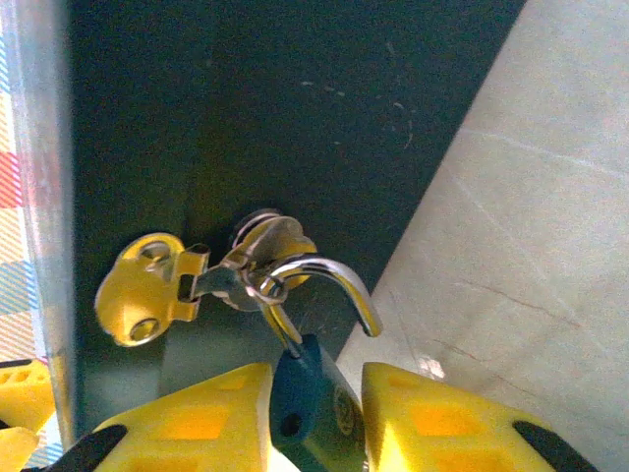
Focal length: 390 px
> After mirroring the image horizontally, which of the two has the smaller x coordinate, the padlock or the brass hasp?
The padlock.
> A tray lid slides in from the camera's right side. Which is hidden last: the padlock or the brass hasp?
The brass hasp.
